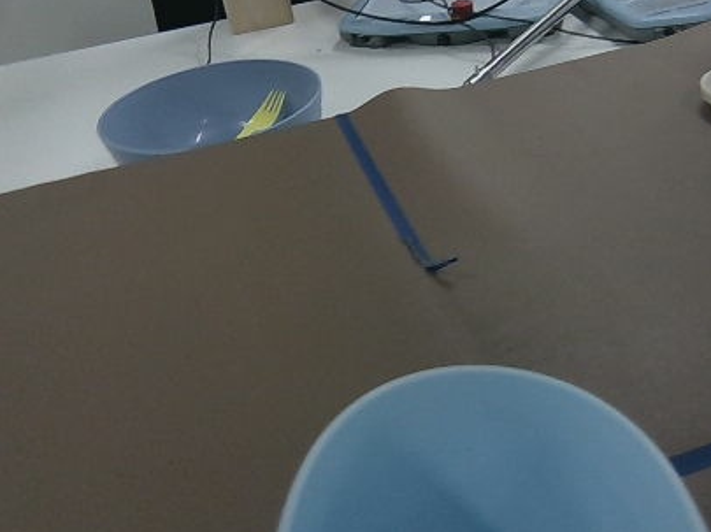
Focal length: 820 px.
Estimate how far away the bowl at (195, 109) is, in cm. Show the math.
Actual size ≈ 19.5 cm
Edge pixels: (99, 131), (318, 79)
Size in pixels = √((318 - 99)² + (131 - 79)²) = 225 px
Distance = focal length × actual size / size in pixels = 820 × 19.5 / 225 = 71.1 cm
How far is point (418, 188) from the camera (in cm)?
52.4
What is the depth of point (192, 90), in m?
0.785
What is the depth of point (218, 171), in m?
0.582
